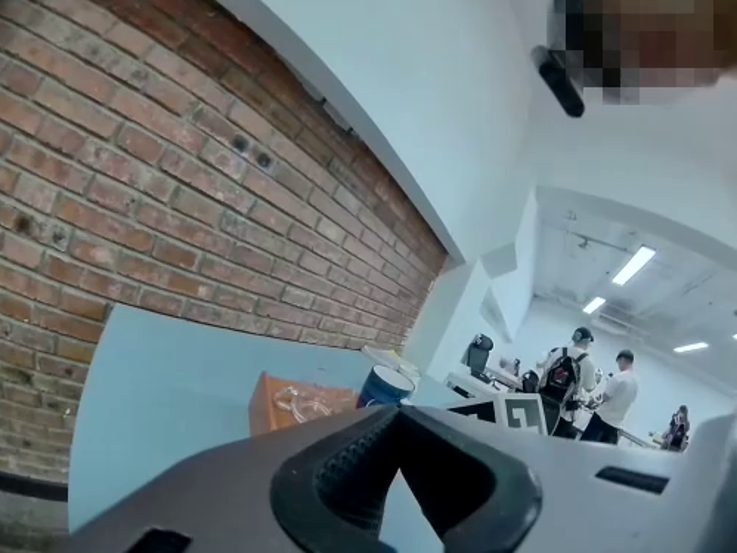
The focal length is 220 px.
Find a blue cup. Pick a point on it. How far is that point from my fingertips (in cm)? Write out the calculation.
Where the fingertips would meet: at (408, 402), depth ≈ 11.0 cm
Blue cup: at (386, 386), depth ≈ 32.2 cm
Forward = object depth - fingertip depth = 32.2 - 11.0 = 21.2 cm
Right of the fingertips ≈ -1.8 cm
Down from the fingertips ≈ 7.6 cm
Straight-line distance = √(forward² + right² + down²) = √(21.2² + (-1.8)² + 7.6²) = 22.6 cm
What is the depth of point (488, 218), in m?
1.235
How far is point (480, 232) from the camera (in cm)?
122.3
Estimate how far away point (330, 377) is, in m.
0.599
